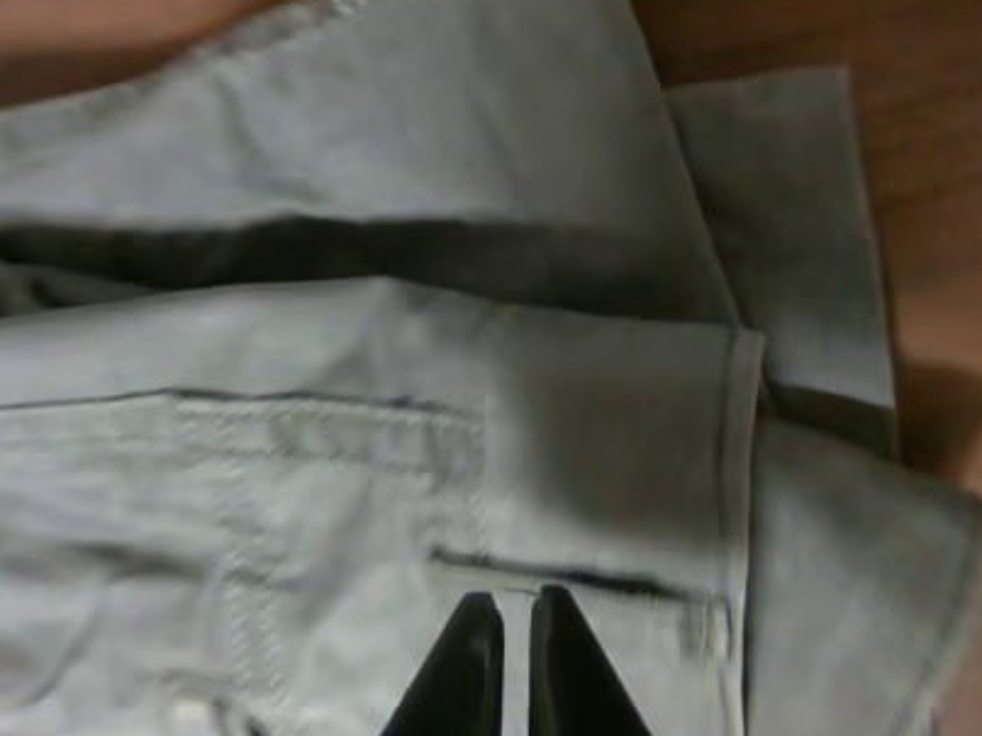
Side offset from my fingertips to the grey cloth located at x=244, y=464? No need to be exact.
6 cm left

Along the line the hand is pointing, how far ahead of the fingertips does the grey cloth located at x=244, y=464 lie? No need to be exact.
7 cm

